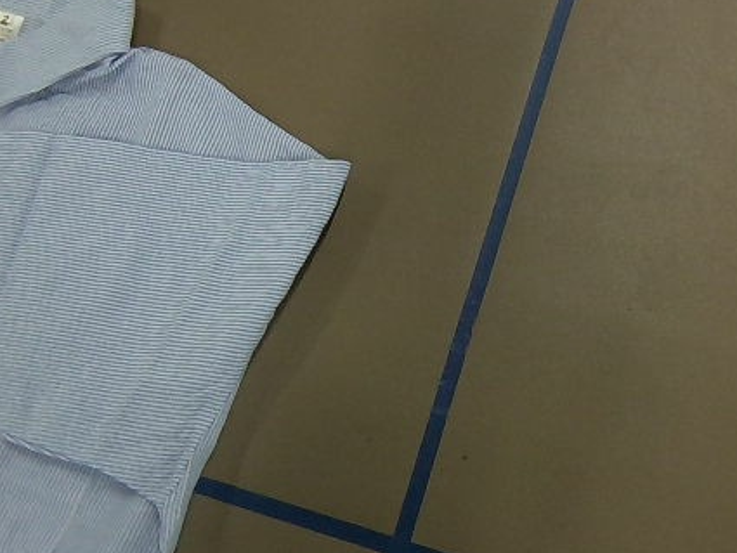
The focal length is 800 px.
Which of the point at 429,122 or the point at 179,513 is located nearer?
the point at 179,513

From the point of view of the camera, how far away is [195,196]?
512mm

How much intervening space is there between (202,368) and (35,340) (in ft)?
0.354

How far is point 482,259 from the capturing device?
18.88 inches

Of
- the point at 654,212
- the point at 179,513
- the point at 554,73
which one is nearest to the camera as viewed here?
the point at 179,513

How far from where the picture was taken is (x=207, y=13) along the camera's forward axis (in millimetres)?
553

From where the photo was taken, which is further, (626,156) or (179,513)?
(626,156)

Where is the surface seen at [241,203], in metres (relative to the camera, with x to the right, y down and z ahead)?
(-0.078, -0.045, 0.505)

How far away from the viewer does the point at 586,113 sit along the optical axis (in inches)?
19.58

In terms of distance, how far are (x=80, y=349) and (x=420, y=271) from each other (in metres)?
0.207

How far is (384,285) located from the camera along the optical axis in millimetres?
483

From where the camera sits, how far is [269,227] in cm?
49.3

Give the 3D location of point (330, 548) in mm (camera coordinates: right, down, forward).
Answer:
(-21, 150, 444)

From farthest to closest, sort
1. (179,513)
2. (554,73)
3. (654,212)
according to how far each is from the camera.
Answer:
1. (554,73)
2. (654,212)
3. (179,513)

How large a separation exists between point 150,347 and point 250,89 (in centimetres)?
17.9

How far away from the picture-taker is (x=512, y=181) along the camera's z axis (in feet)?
1.611

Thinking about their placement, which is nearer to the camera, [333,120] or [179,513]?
[179,513]

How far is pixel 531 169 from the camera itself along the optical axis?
1.613 ft

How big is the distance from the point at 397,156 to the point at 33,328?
244mm

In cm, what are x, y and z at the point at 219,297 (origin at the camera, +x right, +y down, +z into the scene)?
(-8.8, 1.2, 48.4)

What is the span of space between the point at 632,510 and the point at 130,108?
1.304 ft

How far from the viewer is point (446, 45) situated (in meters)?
0.523

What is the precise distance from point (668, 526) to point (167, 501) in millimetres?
273
